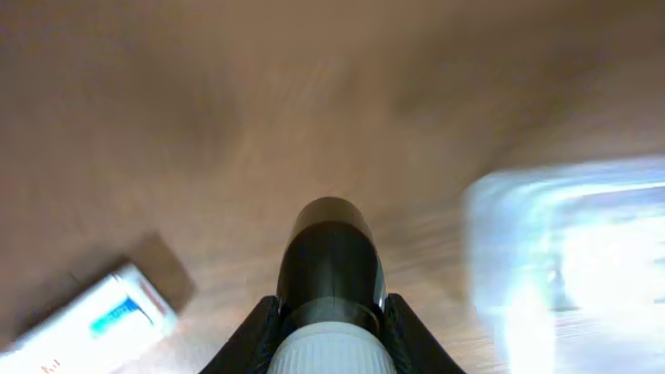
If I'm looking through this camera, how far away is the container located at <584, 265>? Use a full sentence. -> From the lens, the container located at <584, 265> is about 26.6 centimetres away.
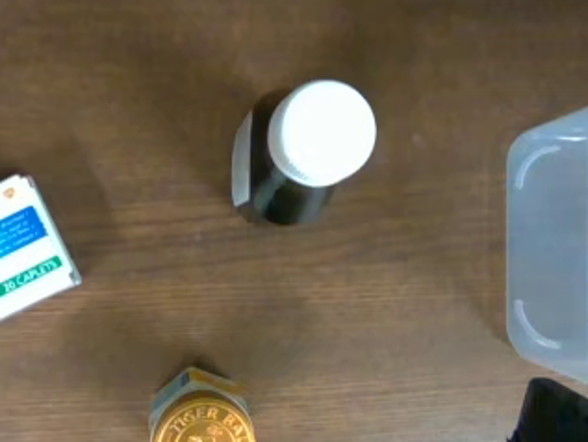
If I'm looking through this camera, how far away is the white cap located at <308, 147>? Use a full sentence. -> From the lens, the white cap located at <308, 147> is about 17.9 centimetres away.
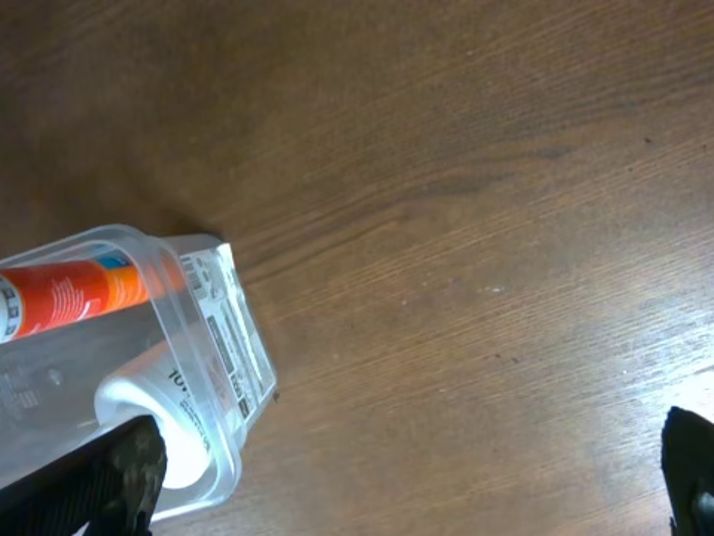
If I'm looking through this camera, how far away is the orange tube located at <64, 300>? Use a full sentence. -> From the lens, the orange tube located at <64, 300> is about 21.3 centimetres away.
